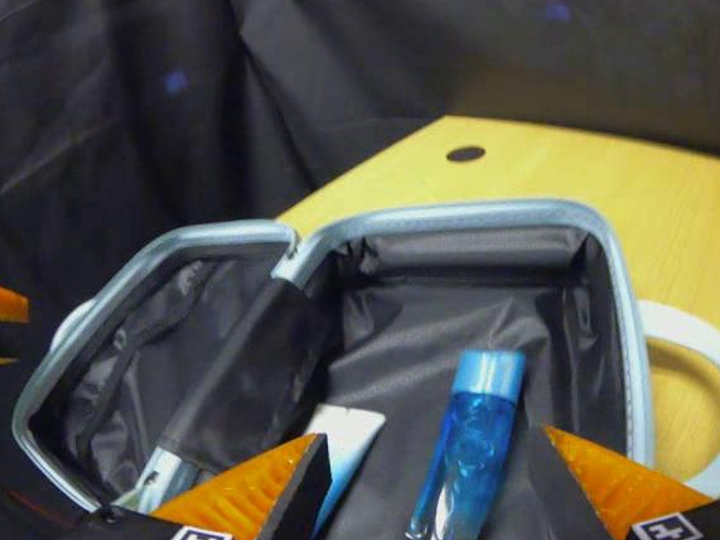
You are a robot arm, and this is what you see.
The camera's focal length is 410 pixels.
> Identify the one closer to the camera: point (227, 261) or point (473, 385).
point (473, 385)
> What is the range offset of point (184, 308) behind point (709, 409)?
18.0 centimeters
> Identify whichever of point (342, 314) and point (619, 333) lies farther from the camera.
point (342, 314)
